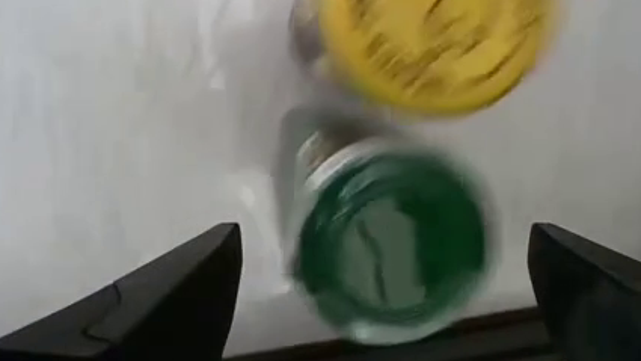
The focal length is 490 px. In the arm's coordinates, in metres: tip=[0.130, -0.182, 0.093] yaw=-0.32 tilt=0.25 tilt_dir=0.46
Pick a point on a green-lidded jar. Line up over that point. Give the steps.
Green-lidded jar: pixel (380, 203)
Spot straight below the gripper: (391, 248)
Offset right in the picture ≈ -0.004 m
Offset up in the picture ≈ 0.012 m
Picture right, in the arm's axes = (cos(yaw), sin(yaw)) = (cos(-0.32), sin(-0.32)) = (0.949, -0.315)
Picture up, in the arm's axes = (-sin(yaw), cos(yaw)) = (0.315, 0.949)
Move = offset right × picture right + offset up × picture up = -0.004 × (0.949, -0.315) + 0.012 × (0.315, 0.949) = (0.000, 0.013) m
New position = tip + move = (0.130, -0.182) + (0.000, 0.013) = (0.130, -0.169) m
Distance to move = √(0.000² + 0.013²) = 0.013 m
Already lined up (within 0.02 m)? 0.013 < 0.02, so yes
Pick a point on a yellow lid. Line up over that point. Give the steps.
Yellow lid: pixel (435, 2)
Spot straight below the gripper: (391, 248)
Offset right in the picture ≈ 0.005 m
Offset up in the picture ≈ 0.052 m
Picture right, in the arm's axes = (cos(yaw), sin(yaw)) = (cos(-0.32), sin(-0.32)) = (0.949, -0.315)
Picture up, in the arm's axes = (-sin(yaw), cos(yaw)) = (0.315, 0.949)
Move = offset right × picture right + offset up × picture up = 0.005 × (0.949, -0.315) + 0.052 × (0.315, 0.949) = (0.021, 0.048) m
New position = tip + move = (0.130, -0.182) + (0.021, 0.048) = (0.151, -0.134) m
Distance to move = √(0.021² + 0.048²) = 0.052 m
Already lined up (within 0.02 m)? 0.052 ≥ 0.02, so no
